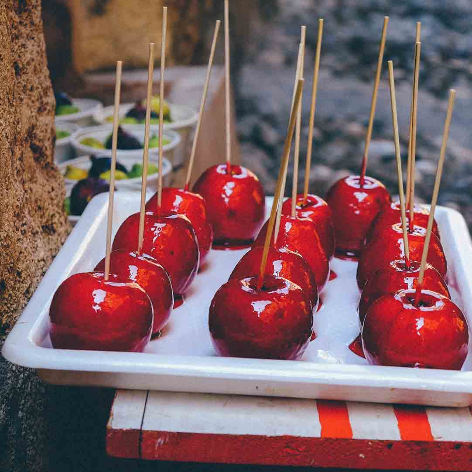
A gripper closing on the glossy red apple seen at x=415, y=332 needs an opening of about eight centimetres.
